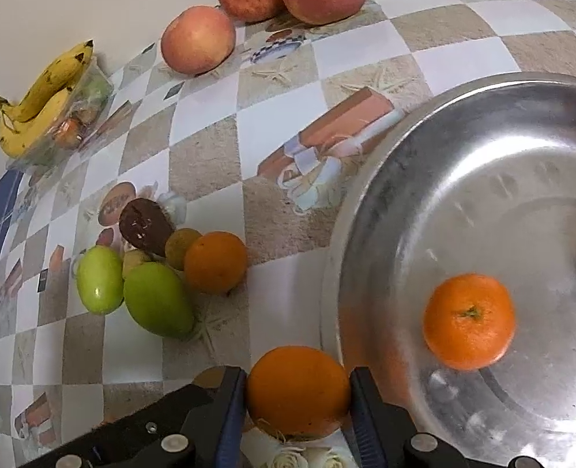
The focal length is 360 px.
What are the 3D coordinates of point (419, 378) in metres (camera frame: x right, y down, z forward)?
(0.058, 0.062, 0.139)

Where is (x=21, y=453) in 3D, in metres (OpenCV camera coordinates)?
(-0.292, 0.218, 0.241)

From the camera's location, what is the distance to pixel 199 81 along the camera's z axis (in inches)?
12.30

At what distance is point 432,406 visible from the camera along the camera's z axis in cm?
13.2

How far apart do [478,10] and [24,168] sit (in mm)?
581

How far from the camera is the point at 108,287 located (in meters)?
0.221

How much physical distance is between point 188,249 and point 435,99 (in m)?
0.160

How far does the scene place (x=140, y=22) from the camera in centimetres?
38.9

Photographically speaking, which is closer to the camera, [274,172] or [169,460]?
[169,460]

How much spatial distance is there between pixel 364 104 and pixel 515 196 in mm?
106

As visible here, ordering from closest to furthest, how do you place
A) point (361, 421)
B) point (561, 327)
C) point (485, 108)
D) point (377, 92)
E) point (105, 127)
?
point (361, 421), point (561, 327), point (485, 108), point (377, 92), point (105, 127)

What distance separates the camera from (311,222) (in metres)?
0.198

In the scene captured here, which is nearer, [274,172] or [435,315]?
[435,315]

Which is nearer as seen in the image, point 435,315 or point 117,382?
point 435,315

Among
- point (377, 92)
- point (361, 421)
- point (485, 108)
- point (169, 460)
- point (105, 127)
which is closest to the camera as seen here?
point (169, 460)

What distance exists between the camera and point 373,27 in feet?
0.792

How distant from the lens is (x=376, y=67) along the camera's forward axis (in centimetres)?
21.6

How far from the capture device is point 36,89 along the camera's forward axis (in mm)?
351

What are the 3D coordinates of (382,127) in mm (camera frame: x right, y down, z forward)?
(55, -65, 199)

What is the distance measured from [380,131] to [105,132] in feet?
1.055

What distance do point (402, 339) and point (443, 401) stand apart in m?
0.034

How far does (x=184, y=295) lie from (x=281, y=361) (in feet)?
0.357

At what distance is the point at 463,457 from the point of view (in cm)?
6.1
